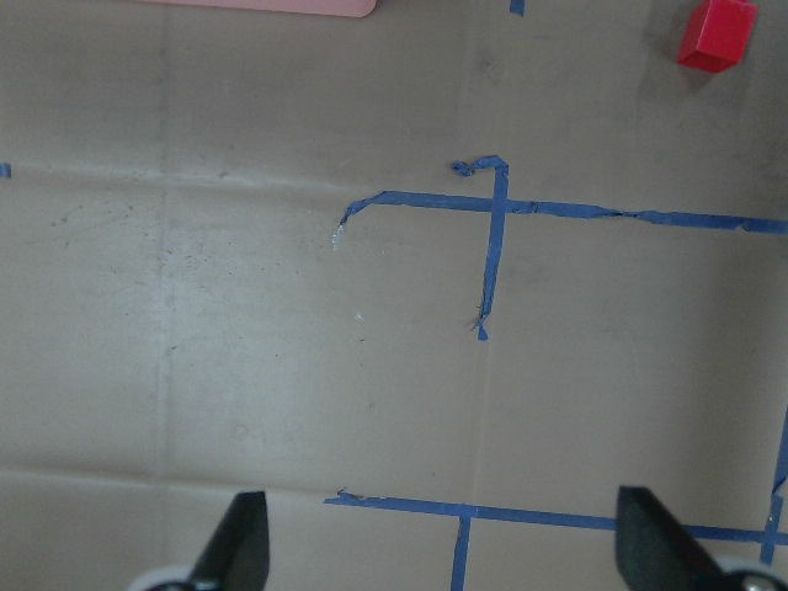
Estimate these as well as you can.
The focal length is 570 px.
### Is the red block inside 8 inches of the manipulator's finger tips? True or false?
false

